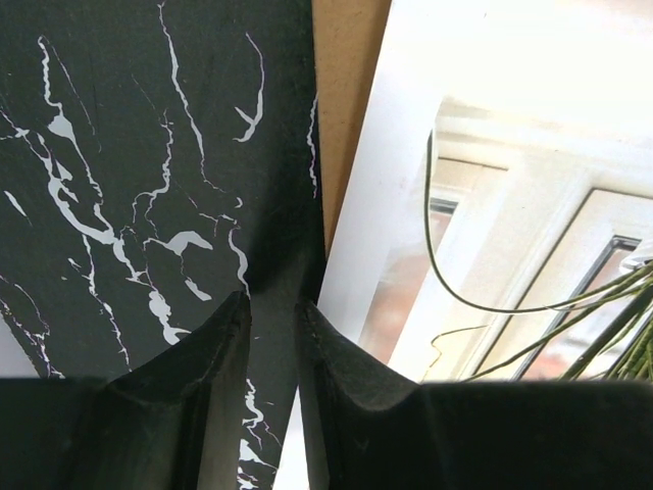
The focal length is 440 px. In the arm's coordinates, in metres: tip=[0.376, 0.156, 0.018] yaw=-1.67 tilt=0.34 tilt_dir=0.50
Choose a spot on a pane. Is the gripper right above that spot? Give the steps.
Pane: at (569, 344)
Going straight down, the gripper lands at: (272, 297)
Error right in the image ≈ 0.093 m
Error up in the image ≈ 0.001 m
Image right, in the arm's axes = (cos(yaw), sin(yaw)) = (cos(-1.67), sin(-1.67)) = (-0.099, -0.995)
Image up, in the arm's axes = (-sin(yaw), cos(yaw)) = (0.995, -0.099)
Move = error right × image right + error up × image up = 0.093 × (-0.099, -0.995) + 0.001 × (0.995, -0.099) = (-0.008, -0.093) m
New position = tip + move = (0.376, 0.156) + (-0.008, -0.093) = (0.368, 0.063) m
Length of the move = √((-0.008)² + (-0.093)²) = 0.093 m
Lined up (within 0.02 m)? 0.093 ≥ 0.02, so no
